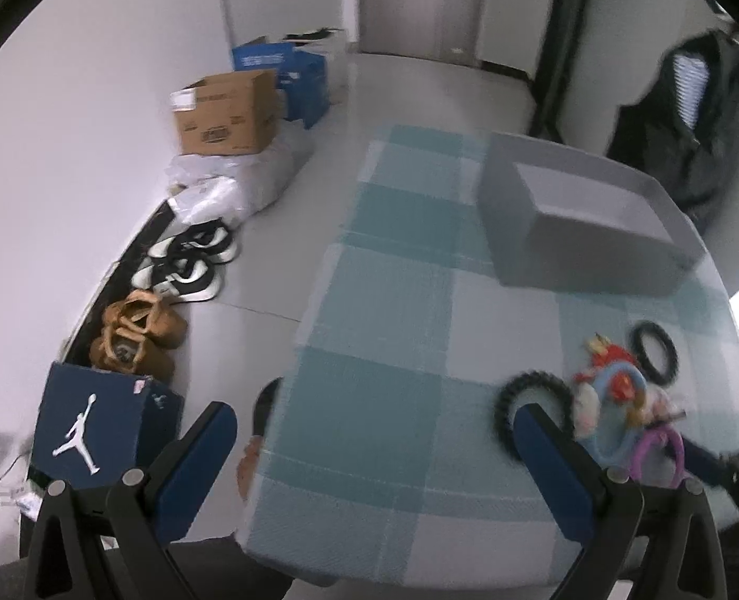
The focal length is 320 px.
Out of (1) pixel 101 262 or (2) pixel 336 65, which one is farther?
(2) pixel 336 65

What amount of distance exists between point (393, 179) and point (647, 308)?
238mm

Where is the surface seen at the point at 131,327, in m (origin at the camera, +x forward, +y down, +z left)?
(0.539, 0.051, 0.493)

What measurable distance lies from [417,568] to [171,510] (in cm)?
11.1

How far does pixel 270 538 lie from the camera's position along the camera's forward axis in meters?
0.113

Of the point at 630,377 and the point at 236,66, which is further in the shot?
the point at 236,66

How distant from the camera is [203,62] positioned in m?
0.728

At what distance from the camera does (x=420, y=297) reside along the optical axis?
189 mm

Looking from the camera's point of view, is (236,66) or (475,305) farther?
(236,66)

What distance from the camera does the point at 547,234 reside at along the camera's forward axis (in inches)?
6.16

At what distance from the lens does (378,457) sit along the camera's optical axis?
0.138m

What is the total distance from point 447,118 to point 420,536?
145.9 cm

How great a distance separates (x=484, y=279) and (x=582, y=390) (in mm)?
94

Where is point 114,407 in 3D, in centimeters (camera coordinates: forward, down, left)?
(42.0, 18.4, 45.6)

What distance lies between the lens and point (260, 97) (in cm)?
69.8

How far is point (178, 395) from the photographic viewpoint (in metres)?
0.537

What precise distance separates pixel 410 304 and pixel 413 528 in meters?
0.121

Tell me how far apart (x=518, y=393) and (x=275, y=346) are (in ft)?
1.786

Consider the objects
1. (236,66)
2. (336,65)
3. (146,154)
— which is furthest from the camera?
(336,65)

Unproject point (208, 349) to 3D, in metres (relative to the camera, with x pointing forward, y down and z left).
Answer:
(0.617, 0.102, 0.340)

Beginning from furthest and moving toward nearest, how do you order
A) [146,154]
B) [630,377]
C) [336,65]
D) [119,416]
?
[336,65]
[146,154]
[119,416]
[630,377]

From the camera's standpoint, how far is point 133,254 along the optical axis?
0.712m

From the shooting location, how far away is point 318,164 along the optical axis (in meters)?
0.978
